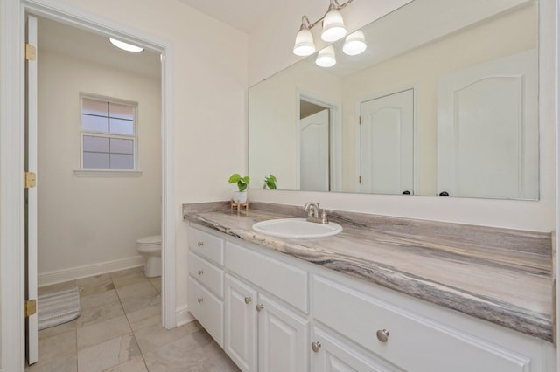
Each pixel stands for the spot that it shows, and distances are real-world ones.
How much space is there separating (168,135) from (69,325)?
159 cm

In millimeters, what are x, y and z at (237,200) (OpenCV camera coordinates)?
(-345, 117, 1944)

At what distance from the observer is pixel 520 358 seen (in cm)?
46

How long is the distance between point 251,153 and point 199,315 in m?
1.31

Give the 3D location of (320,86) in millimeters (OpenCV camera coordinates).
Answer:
(271, -667, 1594)

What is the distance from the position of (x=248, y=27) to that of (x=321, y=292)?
7.26ft

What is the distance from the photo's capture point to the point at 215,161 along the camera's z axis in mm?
1987

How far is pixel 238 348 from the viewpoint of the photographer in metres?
1.21

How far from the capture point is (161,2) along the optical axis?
172 centimetres

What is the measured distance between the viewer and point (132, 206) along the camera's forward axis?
2.97 m

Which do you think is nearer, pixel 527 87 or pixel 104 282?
pixel 527 87

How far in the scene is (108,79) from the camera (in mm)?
2791

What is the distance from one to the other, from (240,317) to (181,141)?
128 cm

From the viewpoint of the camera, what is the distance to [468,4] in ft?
3.22

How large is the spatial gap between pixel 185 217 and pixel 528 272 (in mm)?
1762

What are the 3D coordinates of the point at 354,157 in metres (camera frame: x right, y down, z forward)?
(0.43, -0.16, 1.38)

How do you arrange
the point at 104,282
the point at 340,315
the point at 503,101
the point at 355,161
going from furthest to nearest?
1. the point at 104,282
2. the point at 355,161
3. the point at 503,101
4. the point at 340,315

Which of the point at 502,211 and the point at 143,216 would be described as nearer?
the point at 502,211

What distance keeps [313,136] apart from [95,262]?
284 cm

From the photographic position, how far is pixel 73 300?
212 cm

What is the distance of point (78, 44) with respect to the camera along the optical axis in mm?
2326

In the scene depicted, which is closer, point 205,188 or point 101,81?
point 205,188

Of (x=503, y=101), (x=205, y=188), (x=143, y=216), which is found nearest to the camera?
(x=503, y=101)
